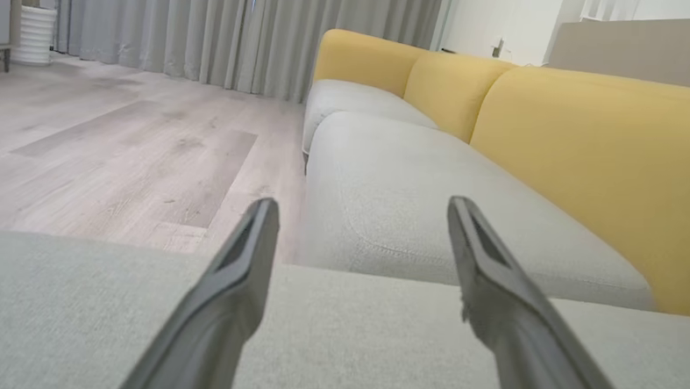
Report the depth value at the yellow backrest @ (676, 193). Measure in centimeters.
About 74.2 cm.
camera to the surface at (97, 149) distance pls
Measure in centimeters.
About 161.7 cm.
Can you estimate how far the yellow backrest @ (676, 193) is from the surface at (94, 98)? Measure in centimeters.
About 252.4 cm.
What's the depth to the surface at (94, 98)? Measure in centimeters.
About 228.5 cm.
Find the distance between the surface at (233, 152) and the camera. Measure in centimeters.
About 196.7 cm.
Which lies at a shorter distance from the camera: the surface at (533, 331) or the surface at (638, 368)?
The surface at (533, 331).
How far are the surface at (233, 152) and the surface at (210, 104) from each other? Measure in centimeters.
About 101.4 cm.
